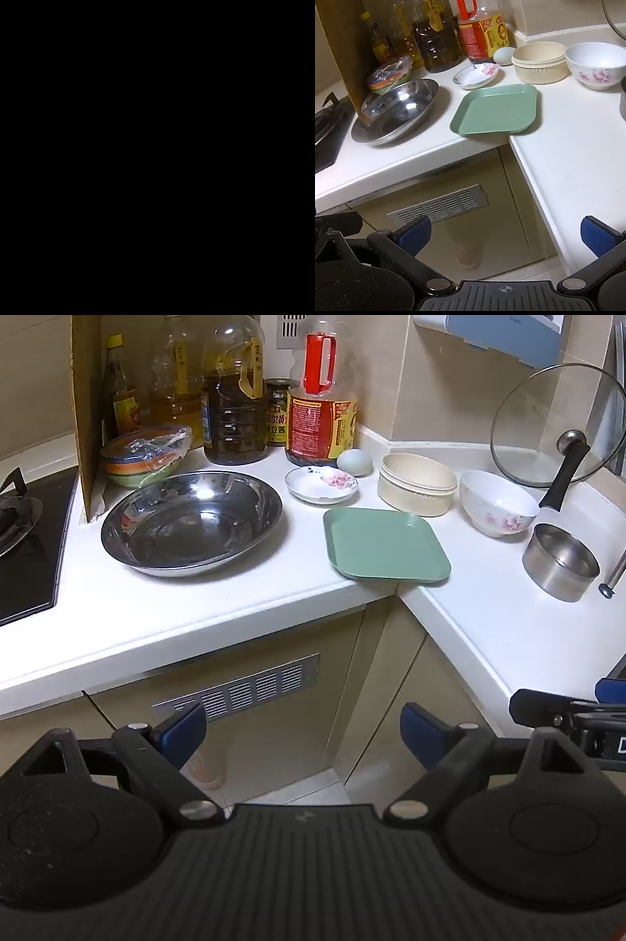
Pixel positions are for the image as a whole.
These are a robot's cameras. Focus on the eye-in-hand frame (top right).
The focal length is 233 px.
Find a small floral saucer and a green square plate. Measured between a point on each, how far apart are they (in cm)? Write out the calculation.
Small floral saucer: pixel (476, 75), depth ≈ 51.0 cm
Green square plate: pixel (496, 110), depth ≈ 39.6 cm
Gap in the image plane ≈ 12.1 cm
Depth gap = 51.0 - 39.6 = 11.4 cm
Total distance = √(gap in the image plane² + depth gap²) = √(12.1² + 11.4²) = 16.6 cm
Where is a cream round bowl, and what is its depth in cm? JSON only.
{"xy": [539, 63], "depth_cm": 39.4}
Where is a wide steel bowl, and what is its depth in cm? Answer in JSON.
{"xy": [395, 111], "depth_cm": 48.5}
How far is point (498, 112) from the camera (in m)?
0.39
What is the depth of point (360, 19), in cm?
53.7
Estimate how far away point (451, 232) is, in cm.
57.9
